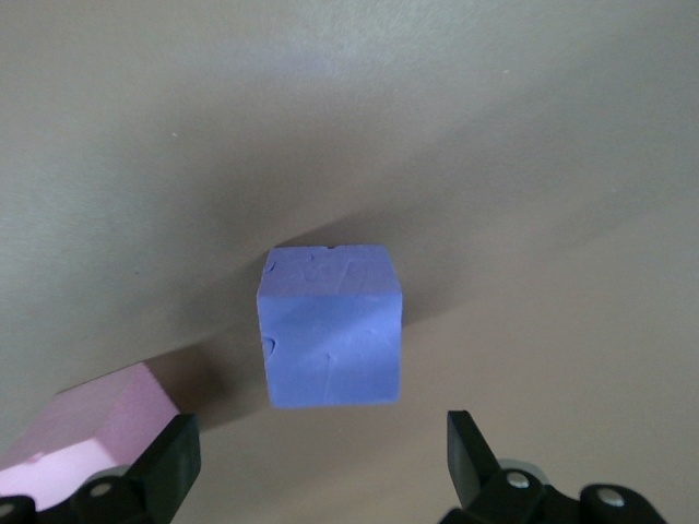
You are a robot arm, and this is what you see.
In this photo, of the pink block at 98,425 and the purple block at 329,300, the one closer to the camera is the purple block.
The width of the purple block at 329,300 is 0.060 m.
